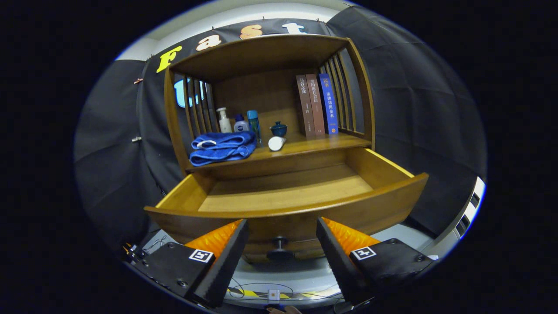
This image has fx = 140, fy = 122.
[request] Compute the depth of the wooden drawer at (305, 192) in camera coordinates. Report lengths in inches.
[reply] 14.7
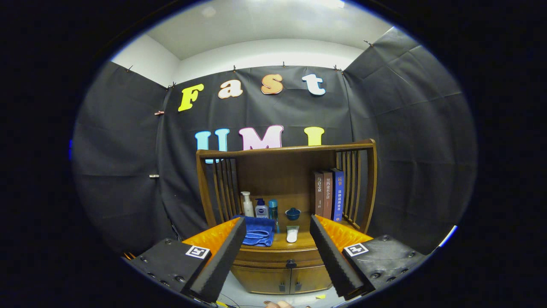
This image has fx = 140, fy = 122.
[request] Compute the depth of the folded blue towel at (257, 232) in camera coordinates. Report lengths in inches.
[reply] 17.2
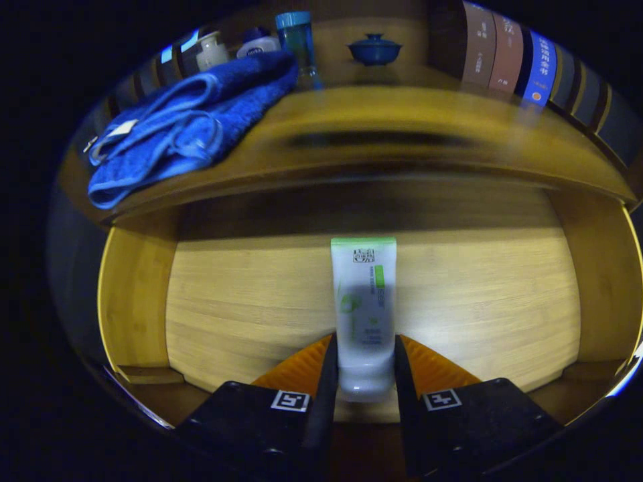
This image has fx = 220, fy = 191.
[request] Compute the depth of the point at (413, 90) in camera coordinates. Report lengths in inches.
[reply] 4.6
